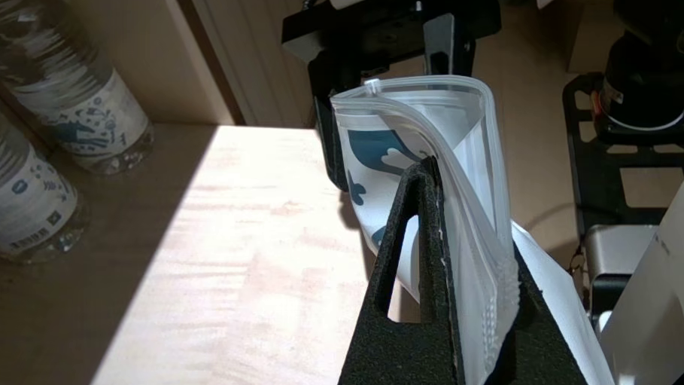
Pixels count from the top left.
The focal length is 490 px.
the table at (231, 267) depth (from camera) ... 38.0 cm
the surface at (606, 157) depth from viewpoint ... 49.7 cm
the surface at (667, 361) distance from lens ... 29.6 cm
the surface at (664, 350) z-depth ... 28.5 cm
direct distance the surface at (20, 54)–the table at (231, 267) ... 20.5 cm
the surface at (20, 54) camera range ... 36.4 cm
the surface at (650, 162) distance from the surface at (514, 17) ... 140.1 cm
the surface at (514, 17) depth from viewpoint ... 171.1 cm
